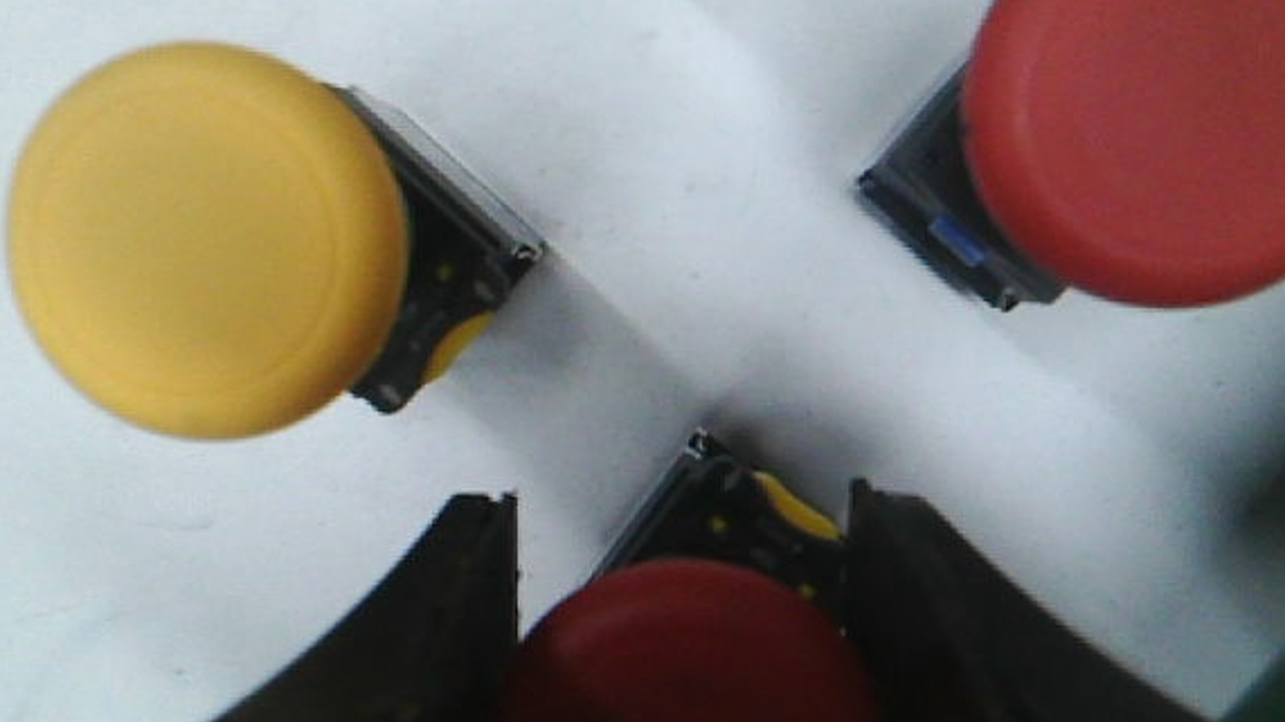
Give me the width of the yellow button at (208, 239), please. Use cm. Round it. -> Roughly 4 cm
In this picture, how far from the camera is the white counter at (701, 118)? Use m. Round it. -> Roughly 0.18 m
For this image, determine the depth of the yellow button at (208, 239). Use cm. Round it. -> Roughly 10 cm
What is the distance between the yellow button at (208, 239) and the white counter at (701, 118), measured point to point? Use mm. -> Roughly 89 mm
